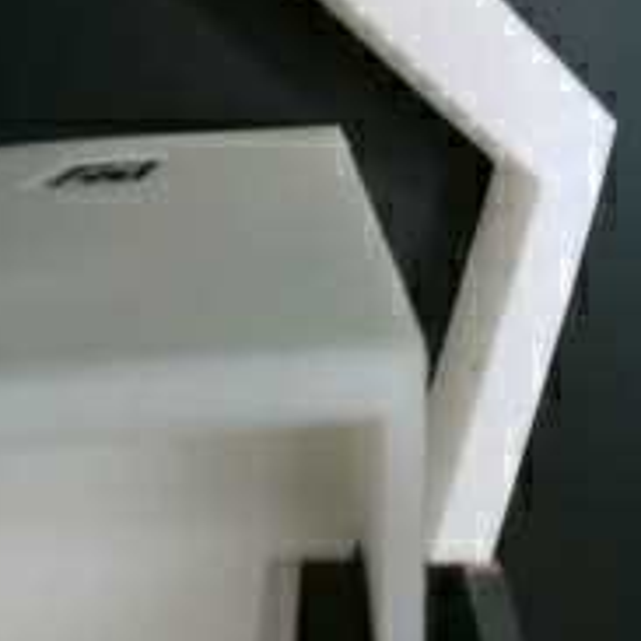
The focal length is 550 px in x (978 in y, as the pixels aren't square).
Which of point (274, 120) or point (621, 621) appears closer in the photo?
point (274, 120)

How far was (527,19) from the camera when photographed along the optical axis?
0.189m

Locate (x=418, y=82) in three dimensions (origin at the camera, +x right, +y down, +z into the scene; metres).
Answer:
(0.033, -0.045, 0.182)

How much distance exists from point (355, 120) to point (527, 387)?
0.074 meters

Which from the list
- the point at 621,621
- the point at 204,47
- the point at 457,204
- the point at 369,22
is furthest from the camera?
the point at 621,621

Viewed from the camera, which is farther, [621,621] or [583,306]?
[621,621]

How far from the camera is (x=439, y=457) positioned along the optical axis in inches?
7.37

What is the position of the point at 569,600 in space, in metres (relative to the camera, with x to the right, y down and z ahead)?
(0.104, 0.066, 0.229)

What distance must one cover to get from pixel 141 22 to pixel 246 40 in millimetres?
31

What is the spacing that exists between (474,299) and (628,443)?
87 mm

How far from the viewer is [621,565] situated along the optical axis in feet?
0.759

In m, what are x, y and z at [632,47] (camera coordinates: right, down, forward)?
(0.114, -0.056, 0.198)

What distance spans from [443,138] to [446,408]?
53 mm

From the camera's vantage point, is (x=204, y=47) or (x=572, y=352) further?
(x=572, y=352)

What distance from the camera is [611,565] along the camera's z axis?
0.230 meters

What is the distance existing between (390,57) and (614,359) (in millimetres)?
115

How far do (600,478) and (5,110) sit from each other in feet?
0.740

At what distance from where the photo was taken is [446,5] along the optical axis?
0.503 feet

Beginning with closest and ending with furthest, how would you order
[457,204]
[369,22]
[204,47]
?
[369,22], [204,47], [457,204]

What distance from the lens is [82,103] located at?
0.169 m

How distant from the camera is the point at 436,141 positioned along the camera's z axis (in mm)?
190

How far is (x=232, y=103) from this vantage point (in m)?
0.176

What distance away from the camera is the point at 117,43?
0.168 metres
